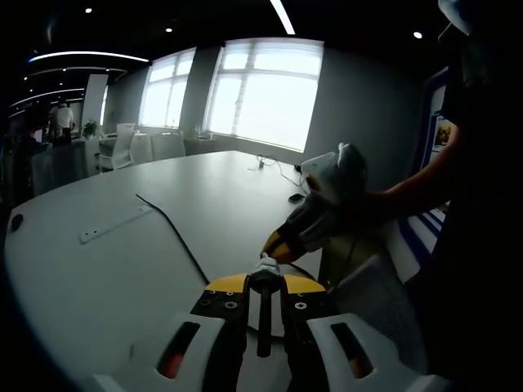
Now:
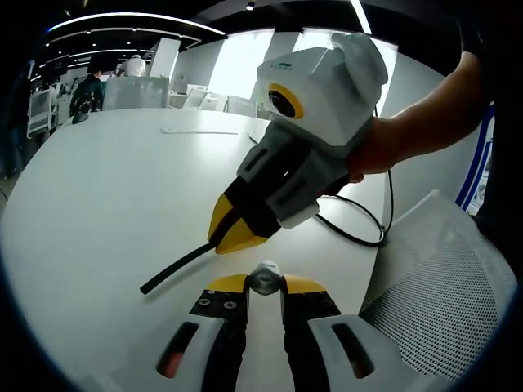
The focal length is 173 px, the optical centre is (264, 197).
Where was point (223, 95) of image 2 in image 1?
[151, 128]
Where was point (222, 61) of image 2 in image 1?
[148, 91]
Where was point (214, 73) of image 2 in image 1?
[142, 105]
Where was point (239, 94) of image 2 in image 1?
[165, 124]
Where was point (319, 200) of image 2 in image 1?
hidden
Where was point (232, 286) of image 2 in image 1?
on the gripper
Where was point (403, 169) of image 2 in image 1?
hidden
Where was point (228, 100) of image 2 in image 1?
[152, 141]
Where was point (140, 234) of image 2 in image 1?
out of view
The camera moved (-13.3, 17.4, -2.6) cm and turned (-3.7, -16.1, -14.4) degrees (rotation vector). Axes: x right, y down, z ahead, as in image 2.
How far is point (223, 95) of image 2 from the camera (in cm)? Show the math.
Same point in image 1: (151, 128)
Lens distortion: too large to triangulate
Depth by eye ≈ 371.3 cm
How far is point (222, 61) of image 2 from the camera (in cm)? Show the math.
Same point in image 1: (148, 91)
Lens distortion: too large to triangulate
Depth by eye ≈ 363.5 cm
